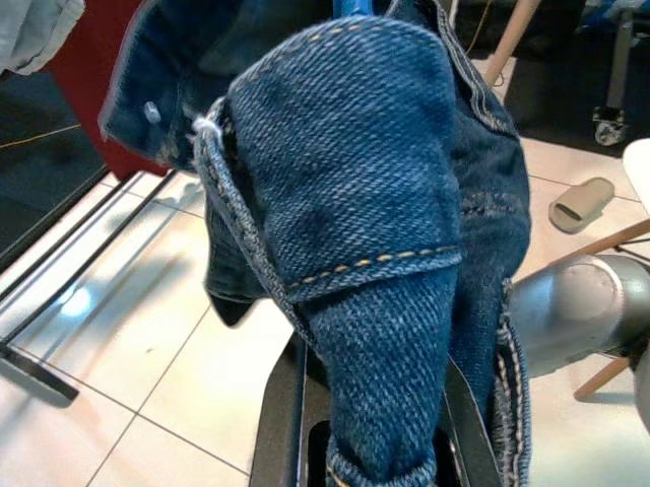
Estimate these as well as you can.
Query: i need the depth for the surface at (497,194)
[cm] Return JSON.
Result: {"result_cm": 14.8}
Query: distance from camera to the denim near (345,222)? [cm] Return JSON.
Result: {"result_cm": 6.2}
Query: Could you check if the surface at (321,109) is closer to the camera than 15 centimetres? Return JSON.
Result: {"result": true}
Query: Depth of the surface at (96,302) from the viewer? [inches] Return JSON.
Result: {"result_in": 39.2}
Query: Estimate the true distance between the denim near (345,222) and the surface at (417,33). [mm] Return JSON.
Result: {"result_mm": 32}
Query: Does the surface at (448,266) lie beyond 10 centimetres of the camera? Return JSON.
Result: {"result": false}
